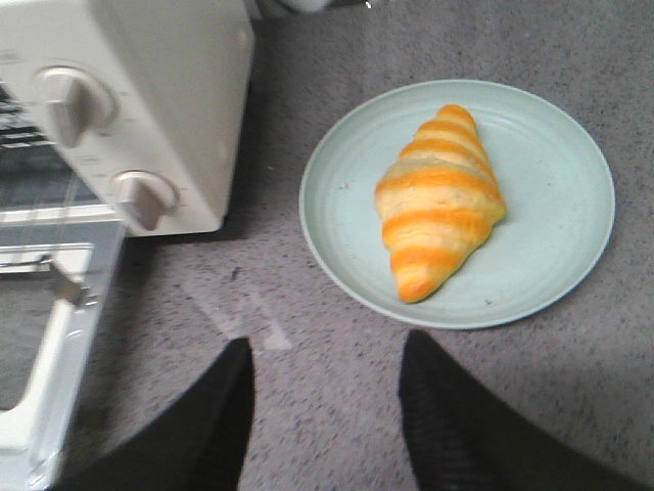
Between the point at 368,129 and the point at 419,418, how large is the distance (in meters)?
0.31

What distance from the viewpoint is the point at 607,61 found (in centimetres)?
40.5

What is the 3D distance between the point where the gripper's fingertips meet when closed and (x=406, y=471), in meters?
0.18

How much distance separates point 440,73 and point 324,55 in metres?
0.11

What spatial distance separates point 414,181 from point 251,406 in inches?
9.08

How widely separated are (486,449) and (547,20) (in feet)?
1.52

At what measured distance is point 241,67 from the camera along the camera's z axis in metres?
0.40

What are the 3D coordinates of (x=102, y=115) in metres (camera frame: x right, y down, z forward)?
(-0.112, -0.059, 0.248)

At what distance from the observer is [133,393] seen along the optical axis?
12.53 inches

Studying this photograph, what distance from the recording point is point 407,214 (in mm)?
310

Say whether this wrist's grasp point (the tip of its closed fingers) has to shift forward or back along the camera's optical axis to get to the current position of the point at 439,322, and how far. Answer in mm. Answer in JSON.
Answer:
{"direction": "forward", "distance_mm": 174}

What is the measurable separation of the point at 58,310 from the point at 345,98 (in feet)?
0.89

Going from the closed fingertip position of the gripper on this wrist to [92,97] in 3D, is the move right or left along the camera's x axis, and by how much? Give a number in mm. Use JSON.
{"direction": "left", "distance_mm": 114}

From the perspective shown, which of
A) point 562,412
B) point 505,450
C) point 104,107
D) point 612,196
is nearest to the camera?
point 505,450

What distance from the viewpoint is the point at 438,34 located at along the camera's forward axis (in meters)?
0.46

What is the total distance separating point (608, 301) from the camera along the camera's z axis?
0.988ft

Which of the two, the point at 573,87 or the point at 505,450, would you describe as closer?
the point at 505,450

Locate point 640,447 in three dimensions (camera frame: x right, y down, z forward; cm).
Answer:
(15.9, 10.9, 25.9)

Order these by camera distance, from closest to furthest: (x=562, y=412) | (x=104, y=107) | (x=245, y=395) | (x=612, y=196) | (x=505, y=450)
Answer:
(x=505, y=450) → (x=245, y=395) → (x=104, y=107) → (x=562, y=412) → (x=612, y=196)

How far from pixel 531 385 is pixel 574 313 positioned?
0.05 meters

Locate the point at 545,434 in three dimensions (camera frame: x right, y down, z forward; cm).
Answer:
(3.1, 2.9, 7.2)

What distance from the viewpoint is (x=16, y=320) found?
36.3 cm

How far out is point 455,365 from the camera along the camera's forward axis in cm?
9.6

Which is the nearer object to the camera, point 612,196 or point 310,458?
point 310,458

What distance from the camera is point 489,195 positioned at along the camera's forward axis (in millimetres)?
310

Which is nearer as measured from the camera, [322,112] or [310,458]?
[310,458]

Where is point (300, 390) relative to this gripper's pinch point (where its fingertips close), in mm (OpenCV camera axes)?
(-19, 62, 186)
